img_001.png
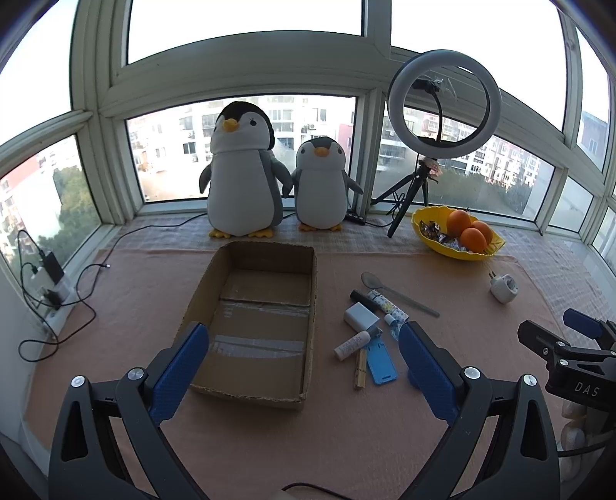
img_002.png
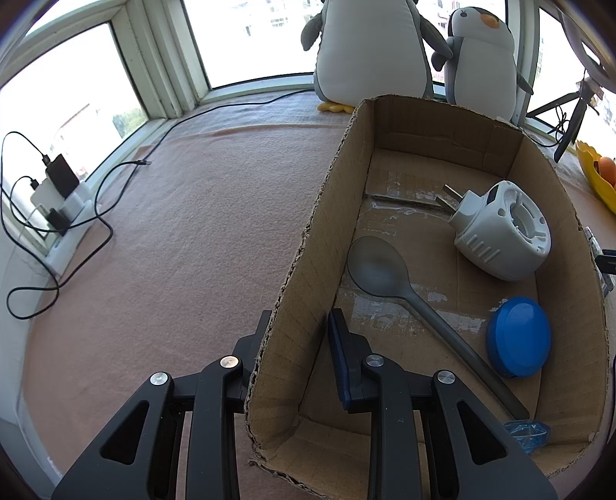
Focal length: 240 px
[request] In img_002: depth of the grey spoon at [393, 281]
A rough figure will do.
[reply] around 5 inches
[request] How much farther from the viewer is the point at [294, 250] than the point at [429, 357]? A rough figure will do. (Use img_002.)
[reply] around 2 inches
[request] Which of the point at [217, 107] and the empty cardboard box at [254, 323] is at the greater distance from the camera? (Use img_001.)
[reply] the point at [217, 107]
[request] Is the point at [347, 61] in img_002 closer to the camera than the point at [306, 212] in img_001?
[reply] yes
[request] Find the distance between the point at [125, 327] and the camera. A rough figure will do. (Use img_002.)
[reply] around 6 inches
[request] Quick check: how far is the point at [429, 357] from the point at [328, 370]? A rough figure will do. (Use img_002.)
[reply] around 2 inches
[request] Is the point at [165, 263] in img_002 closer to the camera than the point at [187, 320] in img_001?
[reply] yes
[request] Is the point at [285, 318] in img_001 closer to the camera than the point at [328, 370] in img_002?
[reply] no
